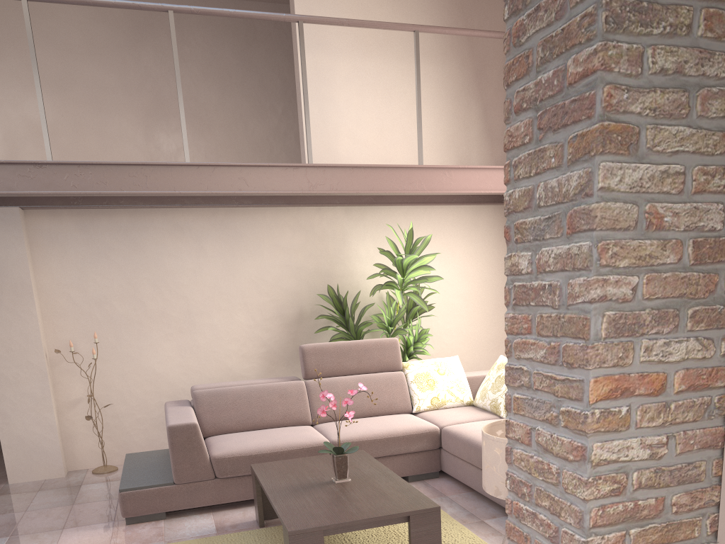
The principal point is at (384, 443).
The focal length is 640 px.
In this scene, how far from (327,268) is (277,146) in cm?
227

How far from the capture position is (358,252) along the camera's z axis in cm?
566

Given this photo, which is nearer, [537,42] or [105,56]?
[537,42]

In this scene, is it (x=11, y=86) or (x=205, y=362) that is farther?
(x=11, y=86)

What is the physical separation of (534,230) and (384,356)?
3.36 metres

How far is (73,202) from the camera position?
486 cm

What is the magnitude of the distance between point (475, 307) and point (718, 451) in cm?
466

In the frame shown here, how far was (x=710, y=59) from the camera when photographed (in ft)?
4.62

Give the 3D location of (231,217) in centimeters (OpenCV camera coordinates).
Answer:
(-125, -186, 526)

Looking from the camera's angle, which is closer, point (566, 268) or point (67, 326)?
point (566, 268)

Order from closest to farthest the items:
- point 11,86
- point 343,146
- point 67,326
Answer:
point 67,326, point 343,146, point 11,86

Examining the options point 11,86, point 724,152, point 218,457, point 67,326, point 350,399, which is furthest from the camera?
point 11,86

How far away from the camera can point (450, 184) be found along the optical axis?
5.08 metres

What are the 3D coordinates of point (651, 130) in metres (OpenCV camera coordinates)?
(0.58, -0.68, 1.40)

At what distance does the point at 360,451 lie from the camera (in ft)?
13.1

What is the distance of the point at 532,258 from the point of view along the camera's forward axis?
5.40ft

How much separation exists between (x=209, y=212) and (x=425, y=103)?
2.17m

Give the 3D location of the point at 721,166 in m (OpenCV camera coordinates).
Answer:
(0.77, -0.64, 1.47)

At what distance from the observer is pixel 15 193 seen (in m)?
4.12

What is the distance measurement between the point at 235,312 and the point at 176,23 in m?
3.35

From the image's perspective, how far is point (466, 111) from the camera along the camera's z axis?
19.1ft

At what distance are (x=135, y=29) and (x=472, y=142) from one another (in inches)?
139

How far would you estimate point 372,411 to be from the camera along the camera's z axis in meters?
4.81
